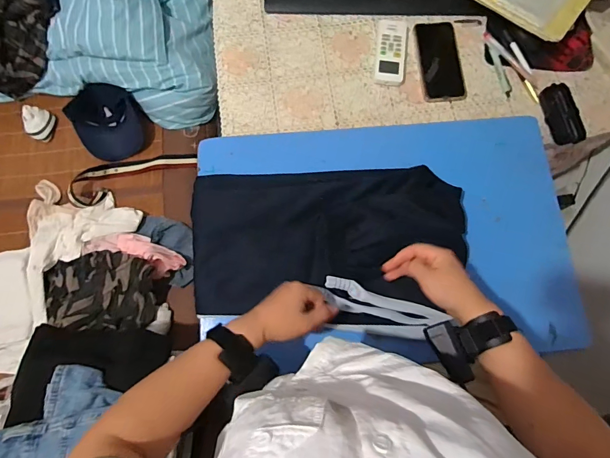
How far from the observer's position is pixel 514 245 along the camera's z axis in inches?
24.82

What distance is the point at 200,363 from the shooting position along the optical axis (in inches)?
15.60

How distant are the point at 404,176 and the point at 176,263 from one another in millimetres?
572

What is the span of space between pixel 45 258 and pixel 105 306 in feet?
0.615

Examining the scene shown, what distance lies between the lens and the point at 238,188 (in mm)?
637

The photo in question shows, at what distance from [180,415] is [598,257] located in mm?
1025

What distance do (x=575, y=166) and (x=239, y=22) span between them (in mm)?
882

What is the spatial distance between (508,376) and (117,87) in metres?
1.103

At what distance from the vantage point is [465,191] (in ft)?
2.146

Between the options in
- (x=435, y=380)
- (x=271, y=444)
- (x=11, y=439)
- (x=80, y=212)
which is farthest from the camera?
(x=80, y=212)

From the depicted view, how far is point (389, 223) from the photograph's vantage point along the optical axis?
591 millimetres

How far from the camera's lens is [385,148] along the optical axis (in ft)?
2.226

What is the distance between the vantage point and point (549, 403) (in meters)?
0.369

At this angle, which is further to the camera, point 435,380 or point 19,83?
point 19,83

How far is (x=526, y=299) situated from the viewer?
1.984ft

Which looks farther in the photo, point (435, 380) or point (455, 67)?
point (455, 67)

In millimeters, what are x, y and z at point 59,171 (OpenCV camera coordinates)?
(-669, -157, 1030)

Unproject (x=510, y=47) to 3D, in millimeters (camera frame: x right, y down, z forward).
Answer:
(396, -349, 730)

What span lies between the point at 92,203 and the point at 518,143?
991mm

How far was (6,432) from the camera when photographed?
1.789 feet

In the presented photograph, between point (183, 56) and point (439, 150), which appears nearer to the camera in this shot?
point (439, 150)

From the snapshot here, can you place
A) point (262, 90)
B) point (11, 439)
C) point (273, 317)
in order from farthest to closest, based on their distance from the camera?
point (262, 90)
point (11, 439)
point (273, 317)

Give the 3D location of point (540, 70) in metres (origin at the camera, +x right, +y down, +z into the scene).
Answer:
(0.456, -0.307, 0.734)
